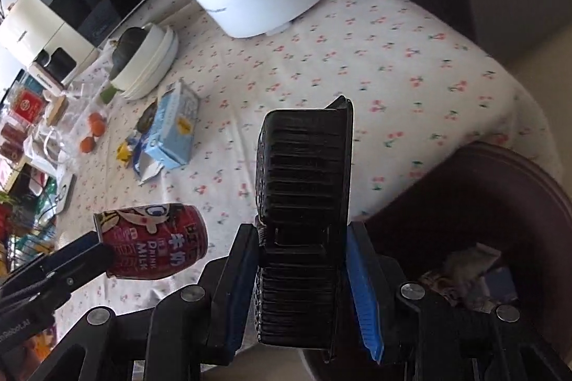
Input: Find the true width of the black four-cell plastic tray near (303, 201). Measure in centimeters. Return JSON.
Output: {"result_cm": 3.4}
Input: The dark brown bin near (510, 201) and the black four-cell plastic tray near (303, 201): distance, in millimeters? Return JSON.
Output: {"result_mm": 238}
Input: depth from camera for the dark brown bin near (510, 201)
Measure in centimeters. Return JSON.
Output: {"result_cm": 25.3}
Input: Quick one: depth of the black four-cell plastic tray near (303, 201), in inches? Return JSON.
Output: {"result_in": 4.7}
